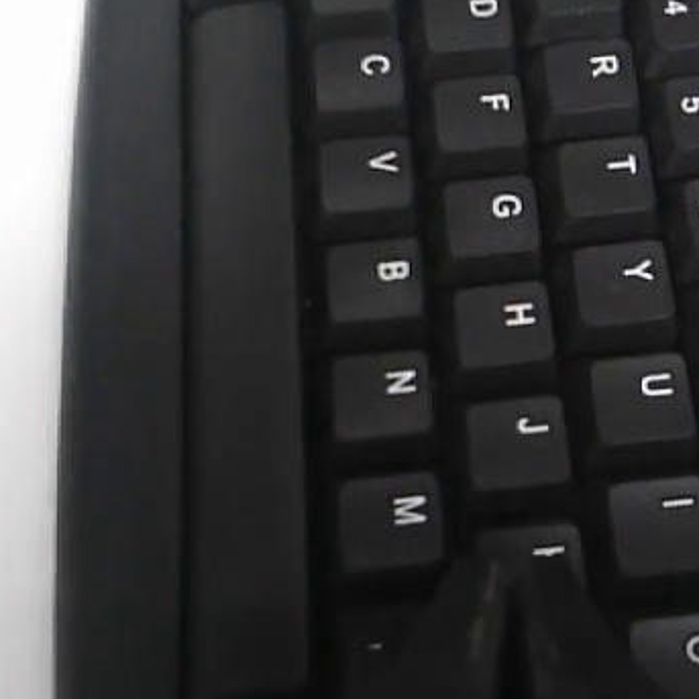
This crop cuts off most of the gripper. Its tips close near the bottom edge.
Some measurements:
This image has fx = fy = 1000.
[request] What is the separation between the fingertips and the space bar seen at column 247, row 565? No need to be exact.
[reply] 42 mm.
